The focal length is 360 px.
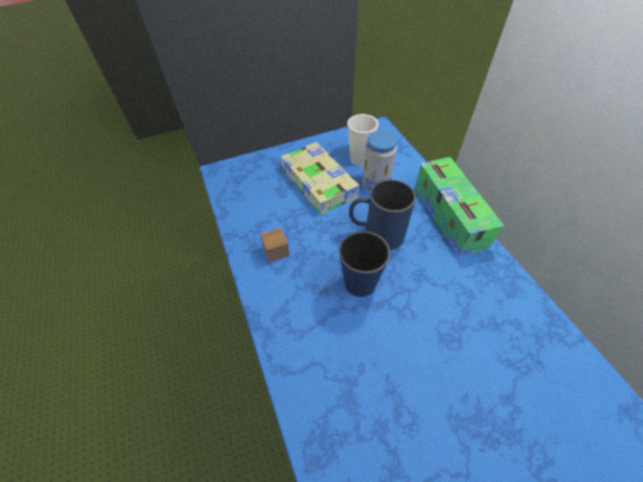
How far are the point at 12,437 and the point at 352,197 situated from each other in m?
1.411

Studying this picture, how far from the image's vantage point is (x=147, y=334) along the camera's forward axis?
4.662 feet

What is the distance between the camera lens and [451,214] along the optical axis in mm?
679

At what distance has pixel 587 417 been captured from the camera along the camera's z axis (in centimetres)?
51.8

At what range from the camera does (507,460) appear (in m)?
0.488

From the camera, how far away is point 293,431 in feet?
1.688

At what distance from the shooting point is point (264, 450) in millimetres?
1170

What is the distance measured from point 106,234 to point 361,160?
4.782ft

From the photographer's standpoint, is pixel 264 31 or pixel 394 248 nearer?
pixel 394 248

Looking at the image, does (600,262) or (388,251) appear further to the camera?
(600,262)

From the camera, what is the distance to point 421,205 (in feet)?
2.548

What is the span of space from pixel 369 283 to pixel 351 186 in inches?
9.94

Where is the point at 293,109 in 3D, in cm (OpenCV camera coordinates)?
(-8.5, -40.5, 110.5)

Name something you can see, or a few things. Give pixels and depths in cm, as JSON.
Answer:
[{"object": "box", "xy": [319, 178], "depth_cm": 77.9}, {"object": "cup", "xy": [360, 137], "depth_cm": 78.2}, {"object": "jar", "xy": [379, 158], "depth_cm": 71.5}, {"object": "mug", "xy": [387, 219], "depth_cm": 63.3}]

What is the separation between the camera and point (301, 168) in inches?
31.48

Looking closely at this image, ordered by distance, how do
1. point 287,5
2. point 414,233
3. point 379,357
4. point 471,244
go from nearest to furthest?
point 379,357
point 471,244
point 414,233
point 287,5

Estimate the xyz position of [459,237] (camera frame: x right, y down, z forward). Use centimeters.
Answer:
(25.9, -0.7, 67.1)

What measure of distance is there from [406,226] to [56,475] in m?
1.352
